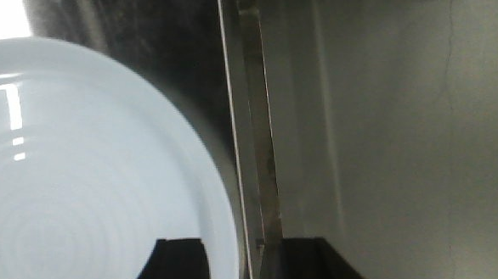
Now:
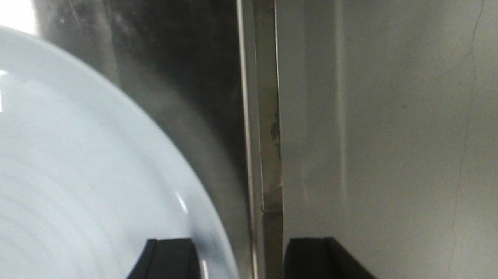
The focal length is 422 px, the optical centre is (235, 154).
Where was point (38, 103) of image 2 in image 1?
[94, 102]
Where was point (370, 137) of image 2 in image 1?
[362, 170]
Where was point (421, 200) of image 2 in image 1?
[416, 228]
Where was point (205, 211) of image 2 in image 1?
[209, 167]
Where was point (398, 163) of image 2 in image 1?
[389, 192]
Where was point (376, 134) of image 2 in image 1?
[366, 167]
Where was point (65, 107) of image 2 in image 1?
[112, 104]
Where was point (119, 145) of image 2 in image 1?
[149, 128]
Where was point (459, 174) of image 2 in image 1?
[448, 200]
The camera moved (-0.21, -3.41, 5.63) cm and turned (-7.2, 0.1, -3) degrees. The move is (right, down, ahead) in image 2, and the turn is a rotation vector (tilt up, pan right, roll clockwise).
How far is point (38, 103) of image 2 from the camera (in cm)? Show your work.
Match in image 1: (94, 102)
Lens distortion: small
Without the rotation = (94, 102) rotated by (7.2, -0.1, 3) degrees = (94, 39)
Parallax in y = 39 - 103 = -64 px
Pixels from centre = 39 - 154 = -115 px
Depth = (focal length · move down - pixels from centre · move ahead) / parallax = (422 · (-3.41) - (-115) · 5.63) / (-64) = (-1439.02 - (-647.45)) / (-64) = -791.57 / (-64) = 12.4 cm
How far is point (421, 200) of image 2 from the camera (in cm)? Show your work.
Match in image 1: (416, 228)
Lens distortion: small
Without the rotation = (416, 228) rotated by (7.2, -0.1, 3) degrees = (410, 183)
Parallax in y = 183 - 200 = -17 px
Pixels from centre = 183 - 154 = 29 px
Depth = (focal length · move down - pixels from centre · move ahead) / parallax = (422 · (-3.41) - 29 · 5.63) / (-17) = (-1439.02 - 163.27) / (-17) = -1602.29 / (-17) = 94.3 cm
